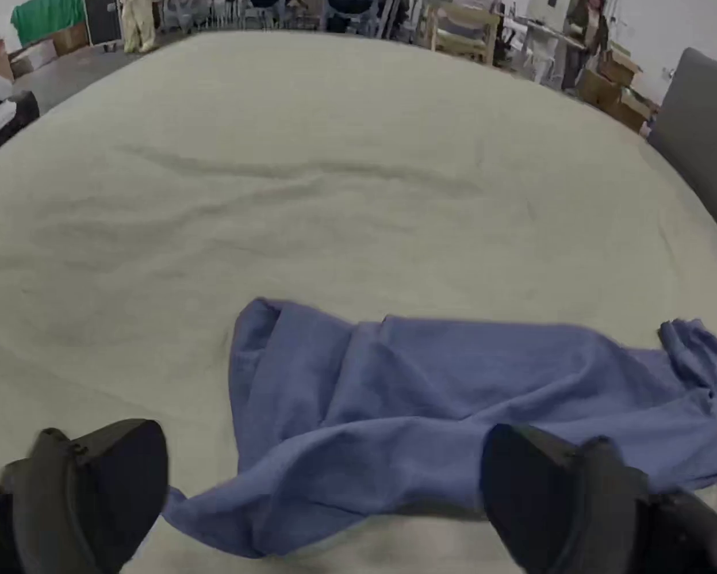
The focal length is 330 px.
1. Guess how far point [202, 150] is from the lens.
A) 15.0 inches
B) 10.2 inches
A) 15.0 inches
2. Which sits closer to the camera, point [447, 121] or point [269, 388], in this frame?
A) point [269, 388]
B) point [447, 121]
A) point [269, 388]
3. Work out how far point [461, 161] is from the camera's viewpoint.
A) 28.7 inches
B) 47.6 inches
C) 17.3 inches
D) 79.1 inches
C) 17.3 inches
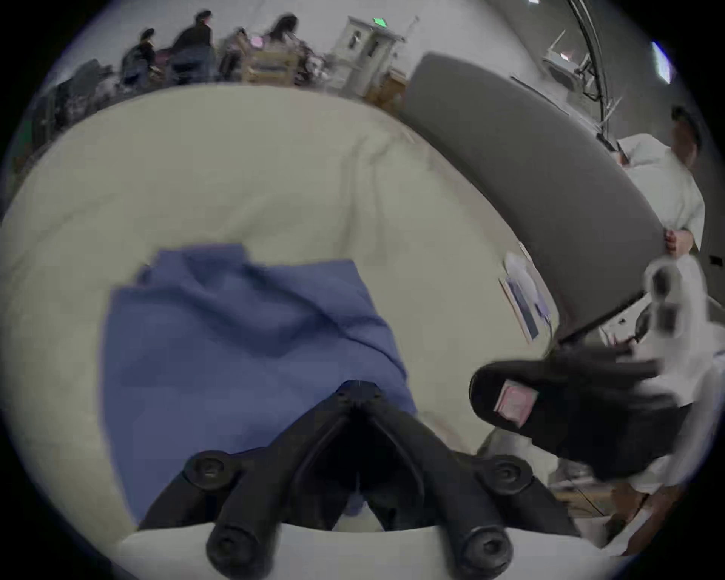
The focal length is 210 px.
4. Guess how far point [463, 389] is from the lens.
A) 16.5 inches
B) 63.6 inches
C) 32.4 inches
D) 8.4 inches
D) 8.4 inches
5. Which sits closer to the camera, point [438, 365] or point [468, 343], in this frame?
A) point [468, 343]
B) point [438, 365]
B) point [438, 365]
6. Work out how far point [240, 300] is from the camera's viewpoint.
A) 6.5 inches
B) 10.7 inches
A) 6.5 inches
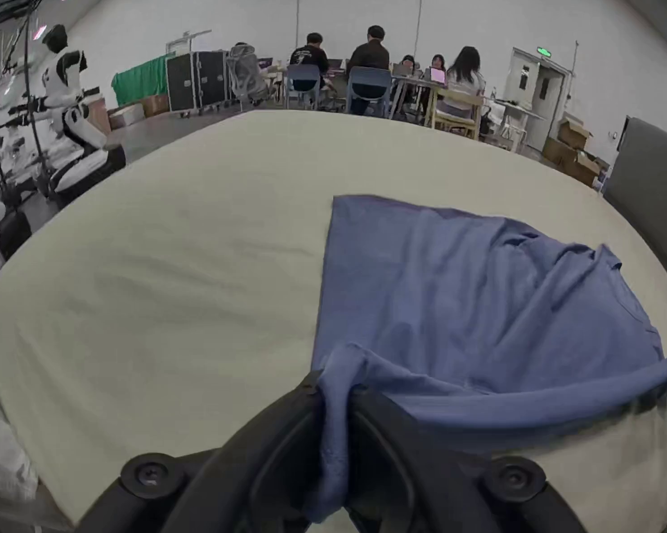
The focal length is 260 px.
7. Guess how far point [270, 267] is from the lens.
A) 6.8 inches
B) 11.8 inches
B) 11.8 inches
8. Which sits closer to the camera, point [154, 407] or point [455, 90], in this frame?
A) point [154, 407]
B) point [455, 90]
A) point [154, 407]
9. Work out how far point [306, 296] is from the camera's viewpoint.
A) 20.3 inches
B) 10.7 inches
B) 10.7 inches
